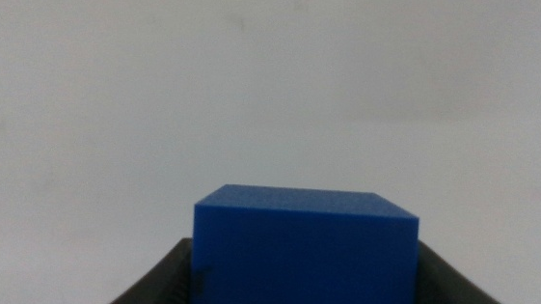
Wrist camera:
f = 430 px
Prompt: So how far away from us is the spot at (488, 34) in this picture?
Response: 22 cm

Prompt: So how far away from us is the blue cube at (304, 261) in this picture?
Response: 10 cm

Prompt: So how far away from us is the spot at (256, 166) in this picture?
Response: 22 cm

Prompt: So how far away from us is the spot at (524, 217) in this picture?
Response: 22 cm

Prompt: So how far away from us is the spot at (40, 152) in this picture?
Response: 23 cm

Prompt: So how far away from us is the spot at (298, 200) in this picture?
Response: 13 cm

